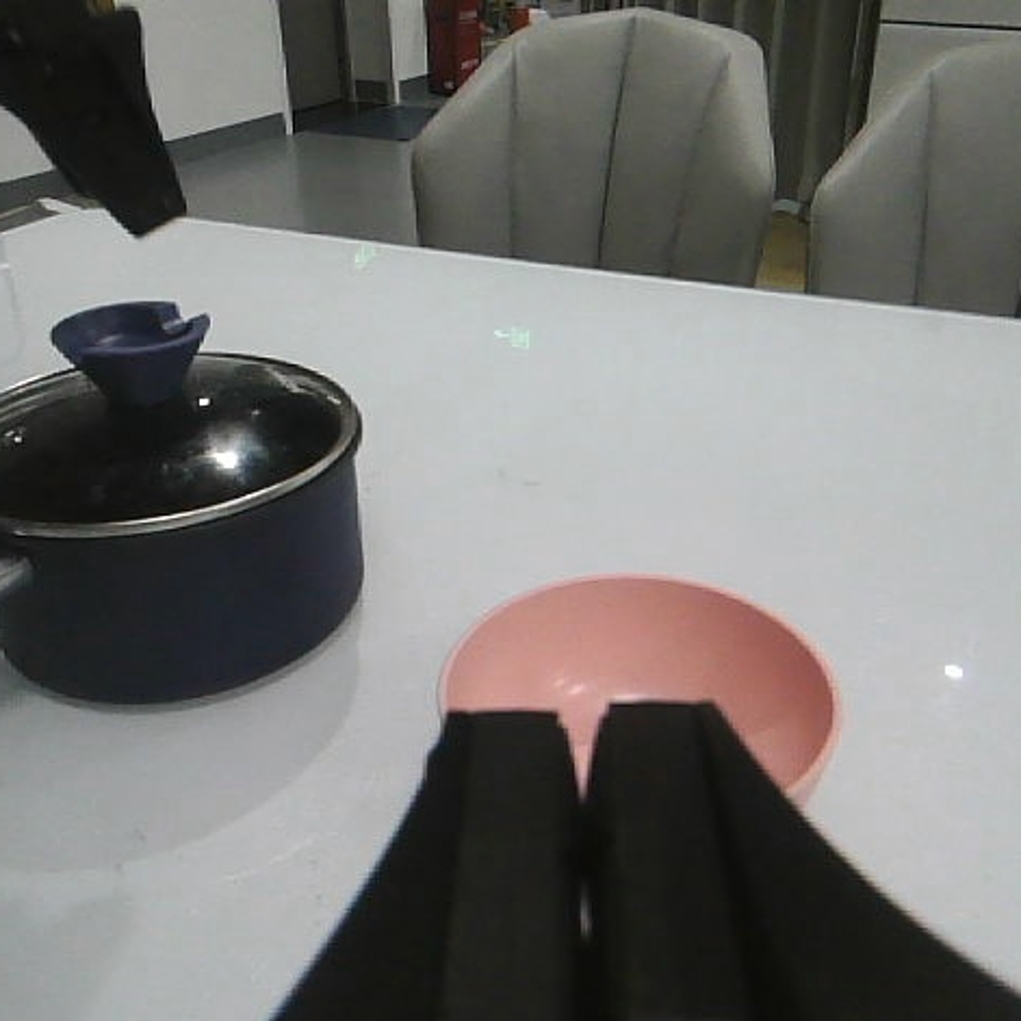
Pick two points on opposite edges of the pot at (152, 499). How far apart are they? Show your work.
True size ≈ 15.8 cm
Edge pixels: (67, 695), (201, 357)
Apparent size = √((201 - 67)² + (695 - 357)²) = 364 px
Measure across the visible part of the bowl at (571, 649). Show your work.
True size ≈ 13.2 cm
Edge pixels: (446, 664), (837, 699)
Apparent size = √((837 - 446)² + (699 - 664)²) = 393 px
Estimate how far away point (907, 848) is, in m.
0.37
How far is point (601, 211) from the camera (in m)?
1.44
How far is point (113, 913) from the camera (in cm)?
34.8
